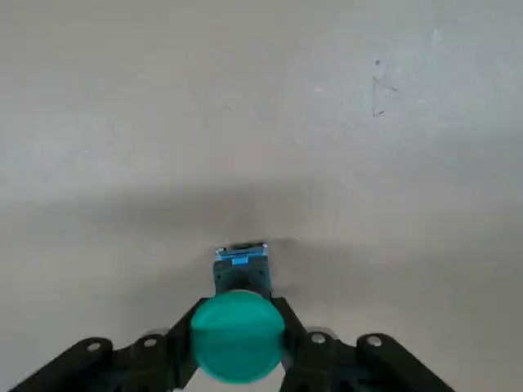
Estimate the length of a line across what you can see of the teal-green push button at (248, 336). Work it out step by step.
Real span ~ 3.6 cm
Endpoints: (191, 336), (282, 336)
Span in pixels = 282 - 191 = 91 px
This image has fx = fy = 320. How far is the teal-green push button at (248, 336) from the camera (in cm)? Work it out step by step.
Distance = focal length * real span / span in pixels = 320 * 3.6 / 91 = 12.7 cm
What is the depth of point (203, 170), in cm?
19.7
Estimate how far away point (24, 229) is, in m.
0.211
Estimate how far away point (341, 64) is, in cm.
18.2
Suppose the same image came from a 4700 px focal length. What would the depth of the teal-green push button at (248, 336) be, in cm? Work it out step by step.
Distance = focal length * real span / span in pixels = 4700 * 3.6 / 91 = 185.9 cm
